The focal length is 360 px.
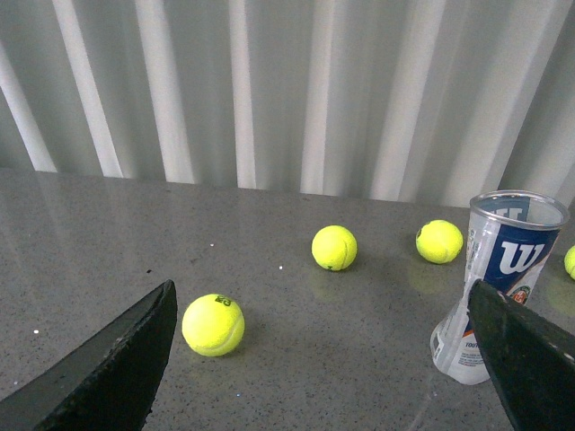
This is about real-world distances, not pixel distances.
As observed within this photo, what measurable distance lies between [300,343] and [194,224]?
31.0 centimetres

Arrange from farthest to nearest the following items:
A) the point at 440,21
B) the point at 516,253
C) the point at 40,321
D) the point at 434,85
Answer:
the point at 434,85, the point at 440,21, the point at 40,321, the point at 516,253

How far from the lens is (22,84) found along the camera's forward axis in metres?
0.682

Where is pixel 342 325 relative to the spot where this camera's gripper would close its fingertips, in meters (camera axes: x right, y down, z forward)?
(0.061, 0.109, 0.345)

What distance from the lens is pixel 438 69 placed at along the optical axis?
60.1 cm

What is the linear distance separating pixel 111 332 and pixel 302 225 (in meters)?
0.576

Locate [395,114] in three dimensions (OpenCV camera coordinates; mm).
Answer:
(197, -193, 649)

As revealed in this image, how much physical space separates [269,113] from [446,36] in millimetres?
322

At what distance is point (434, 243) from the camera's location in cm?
54.1

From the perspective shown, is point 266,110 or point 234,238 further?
point 266,110

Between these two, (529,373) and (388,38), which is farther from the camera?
(388,38)

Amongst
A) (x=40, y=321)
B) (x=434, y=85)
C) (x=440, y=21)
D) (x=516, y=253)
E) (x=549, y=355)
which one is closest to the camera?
(x=549, y=355)

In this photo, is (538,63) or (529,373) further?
(538,63)

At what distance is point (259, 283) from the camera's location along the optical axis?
19.95 inches

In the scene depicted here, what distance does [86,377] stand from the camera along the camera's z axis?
6.4 cm

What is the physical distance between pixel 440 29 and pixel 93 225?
0.657m

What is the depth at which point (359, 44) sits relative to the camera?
59.8cm

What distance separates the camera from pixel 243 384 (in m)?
0.370

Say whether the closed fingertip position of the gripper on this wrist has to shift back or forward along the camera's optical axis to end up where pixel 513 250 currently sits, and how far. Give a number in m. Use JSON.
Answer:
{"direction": "forward", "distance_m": 0.186}

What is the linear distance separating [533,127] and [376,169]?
0.960ft

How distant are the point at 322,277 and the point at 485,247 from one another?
261 millimetres

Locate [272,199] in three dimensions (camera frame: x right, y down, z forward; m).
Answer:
(-0.029, -0.043, 0.729)

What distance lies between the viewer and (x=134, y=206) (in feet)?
2.227

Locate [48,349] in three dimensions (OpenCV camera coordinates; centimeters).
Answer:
(-26.3, 14.3, 39.3)

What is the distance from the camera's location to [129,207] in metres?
0.671

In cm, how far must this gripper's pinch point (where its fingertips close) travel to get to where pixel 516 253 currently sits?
25.7

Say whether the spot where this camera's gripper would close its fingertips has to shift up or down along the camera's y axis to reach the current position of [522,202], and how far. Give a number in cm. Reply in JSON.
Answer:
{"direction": "up", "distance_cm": 3.9}
